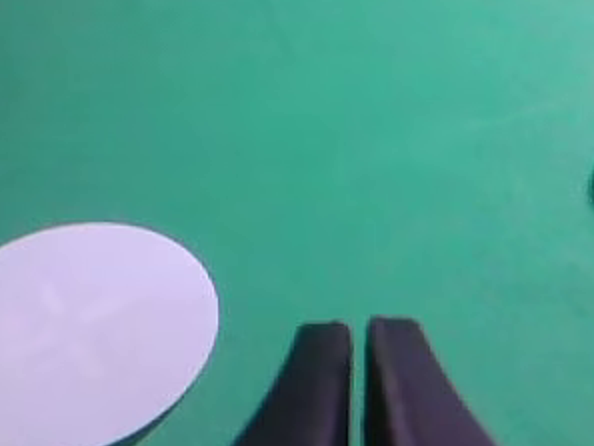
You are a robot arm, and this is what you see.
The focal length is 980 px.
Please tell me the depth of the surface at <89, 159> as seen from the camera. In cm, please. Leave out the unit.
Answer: 49.6
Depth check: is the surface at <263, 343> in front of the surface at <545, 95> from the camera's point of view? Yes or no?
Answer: yes
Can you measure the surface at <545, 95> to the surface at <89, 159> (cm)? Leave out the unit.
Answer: 22.7
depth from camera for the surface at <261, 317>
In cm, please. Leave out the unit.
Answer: 39.7
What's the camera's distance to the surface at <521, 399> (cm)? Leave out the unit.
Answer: 34.6
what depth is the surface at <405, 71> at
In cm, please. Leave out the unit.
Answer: 49.9
